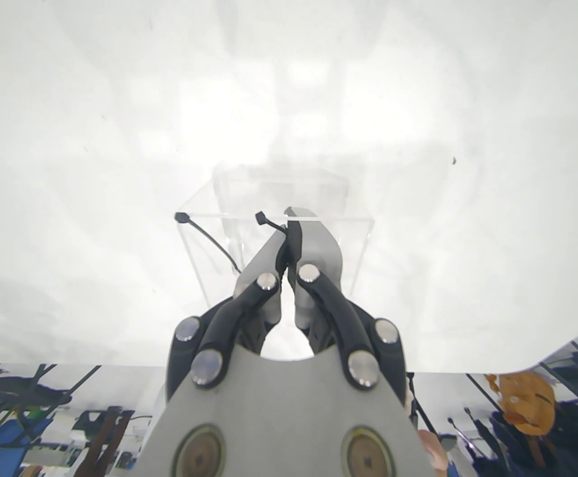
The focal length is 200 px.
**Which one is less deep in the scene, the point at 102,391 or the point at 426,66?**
That's the point at 426,66.

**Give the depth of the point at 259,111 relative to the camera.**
The point at 259,111 sits about 99 mm away.

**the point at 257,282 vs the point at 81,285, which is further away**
the point at 81,285

